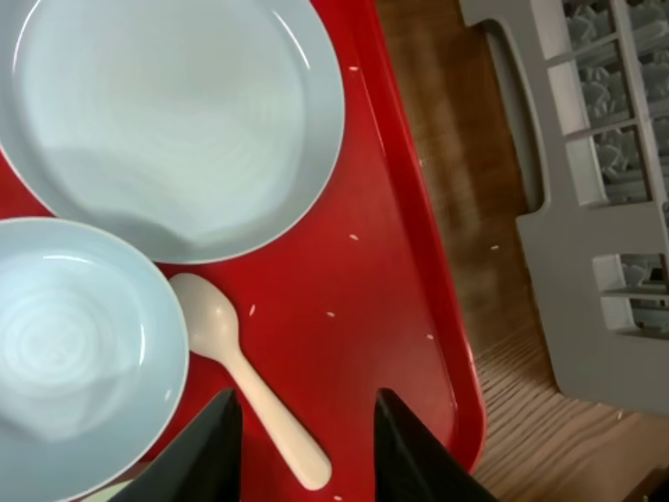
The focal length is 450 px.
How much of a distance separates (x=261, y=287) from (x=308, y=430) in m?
0.096

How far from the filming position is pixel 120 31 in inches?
9.17

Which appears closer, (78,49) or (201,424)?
(201,424)

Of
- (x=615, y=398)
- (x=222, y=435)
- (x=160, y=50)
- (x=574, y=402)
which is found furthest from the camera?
(x=574, y=402)

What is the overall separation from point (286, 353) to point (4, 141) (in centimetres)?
18.4

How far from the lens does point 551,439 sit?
0.390m

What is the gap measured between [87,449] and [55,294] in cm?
7.7

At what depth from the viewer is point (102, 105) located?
0.229m

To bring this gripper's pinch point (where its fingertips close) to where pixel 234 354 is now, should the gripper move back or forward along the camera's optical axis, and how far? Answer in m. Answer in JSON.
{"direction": "forward", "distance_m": 0.161}

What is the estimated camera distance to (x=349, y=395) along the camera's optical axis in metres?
0.297

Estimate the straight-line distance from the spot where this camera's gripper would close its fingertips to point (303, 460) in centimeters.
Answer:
20.1

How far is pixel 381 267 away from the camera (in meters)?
0.310

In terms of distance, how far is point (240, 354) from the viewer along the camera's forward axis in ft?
0.846

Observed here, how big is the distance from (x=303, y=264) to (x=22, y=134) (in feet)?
0.535

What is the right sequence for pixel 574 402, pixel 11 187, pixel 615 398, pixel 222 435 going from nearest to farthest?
1. pixel 222 435
2. pixel 11 187
3. pixel 615 398
4. pixel 574 402

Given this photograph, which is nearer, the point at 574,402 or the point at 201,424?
the point at 201,424

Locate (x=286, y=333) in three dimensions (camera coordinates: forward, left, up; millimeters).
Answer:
(277, 30, -51)

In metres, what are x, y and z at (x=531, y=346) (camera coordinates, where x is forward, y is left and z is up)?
(0.381, -0.163, -0.079)

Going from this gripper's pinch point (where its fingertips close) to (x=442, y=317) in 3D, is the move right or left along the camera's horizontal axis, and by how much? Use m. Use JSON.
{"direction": "right", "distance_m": 0.082}

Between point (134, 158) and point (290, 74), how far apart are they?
0.107 m

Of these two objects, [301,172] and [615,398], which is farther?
[615,398]

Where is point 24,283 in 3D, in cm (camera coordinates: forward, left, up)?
(21.2, 15.2, -1.6)

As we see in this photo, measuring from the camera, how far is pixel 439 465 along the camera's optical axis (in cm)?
6.4

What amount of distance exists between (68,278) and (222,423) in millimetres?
186

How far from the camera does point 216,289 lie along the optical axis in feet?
0.831

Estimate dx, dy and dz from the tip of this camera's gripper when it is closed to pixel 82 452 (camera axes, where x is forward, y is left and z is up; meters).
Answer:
(0.113, 0.114, -0.062)

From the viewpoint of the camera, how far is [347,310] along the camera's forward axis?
11.71 inches
